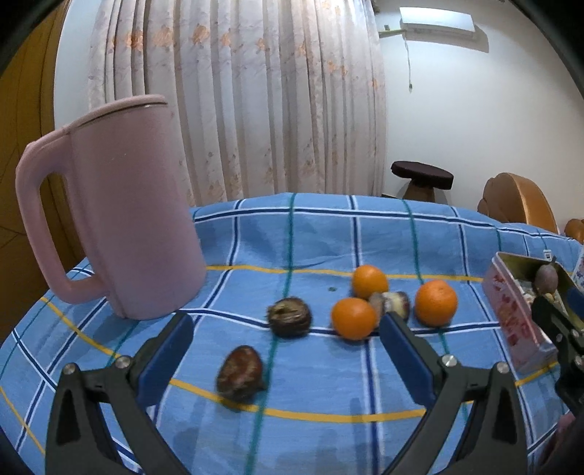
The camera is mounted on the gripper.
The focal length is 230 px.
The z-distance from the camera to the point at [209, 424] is 11.2cm.
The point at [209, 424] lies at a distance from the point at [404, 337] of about 13.5cm.
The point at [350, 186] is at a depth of 182.8cm.
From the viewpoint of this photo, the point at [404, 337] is 8.1cm away.
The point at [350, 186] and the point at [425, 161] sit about 103.0cm from each other.
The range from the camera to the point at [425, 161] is 192.7cm.
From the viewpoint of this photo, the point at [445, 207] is 25.5cm away.
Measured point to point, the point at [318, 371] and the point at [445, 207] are 27.5cm apart.
